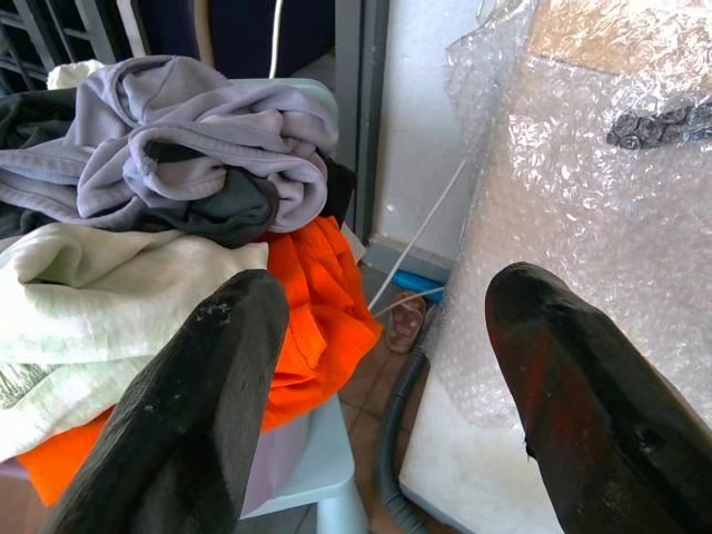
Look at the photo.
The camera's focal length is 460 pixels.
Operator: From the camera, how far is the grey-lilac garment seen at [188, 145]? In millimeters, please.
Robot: 290 mm.
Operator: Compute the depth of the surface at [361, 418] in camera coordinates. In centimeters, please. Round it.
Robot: 93 cm.
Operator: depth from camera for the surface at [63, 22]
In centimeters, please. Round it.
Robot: 115 cm.
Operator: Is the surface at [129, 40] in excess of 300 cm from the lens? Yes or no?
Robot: No.
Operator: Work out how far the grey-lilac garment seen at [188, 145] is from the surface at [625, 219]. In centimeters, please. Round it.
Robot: 26 cm.
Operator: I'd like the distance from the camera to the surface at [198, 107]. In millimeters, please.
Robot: 347 mm.
